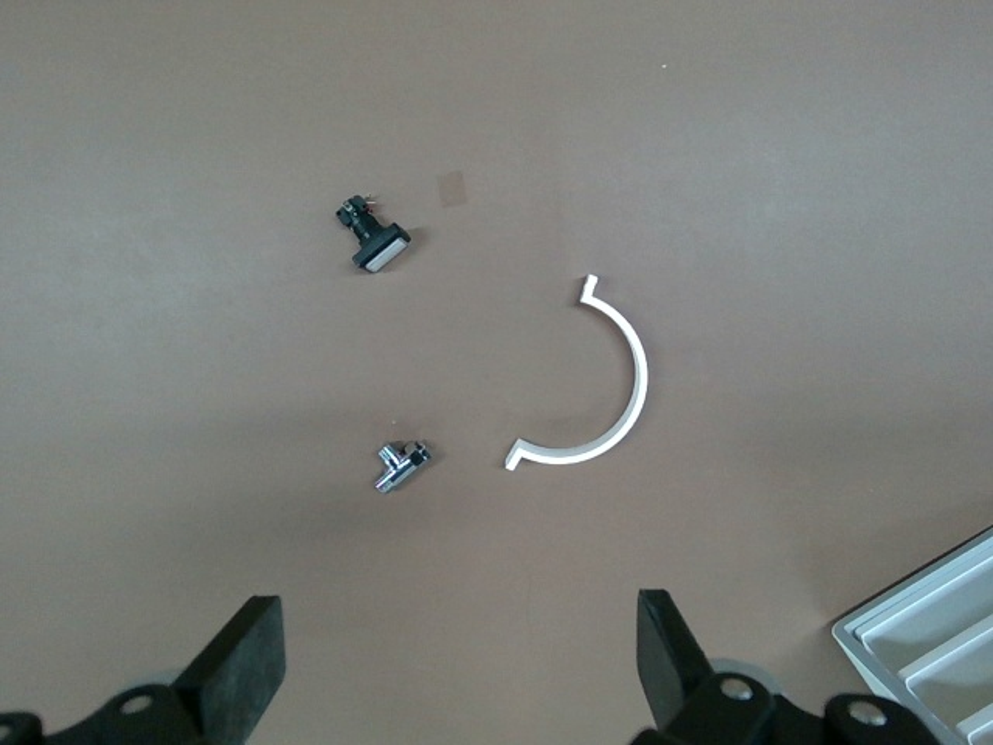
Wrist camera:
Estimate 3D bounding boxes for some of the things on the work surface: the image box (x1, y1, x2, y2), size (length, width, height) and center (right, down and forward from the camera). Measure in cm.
- white curved plastic part: [506, 275, 649, 470]; [19.1, 9.7, 1.7]; [8.7, 1.9, 55.8] cm

